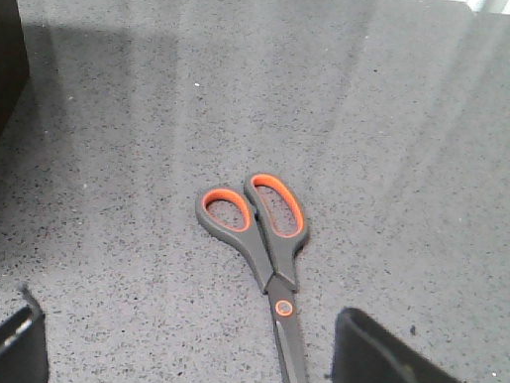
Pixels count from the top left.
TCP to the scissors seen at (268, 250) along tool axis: 200 mm
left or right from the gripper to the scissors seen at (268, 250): Right
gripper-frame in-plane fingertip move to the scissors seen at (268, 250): 51 mm right, 72 mm down
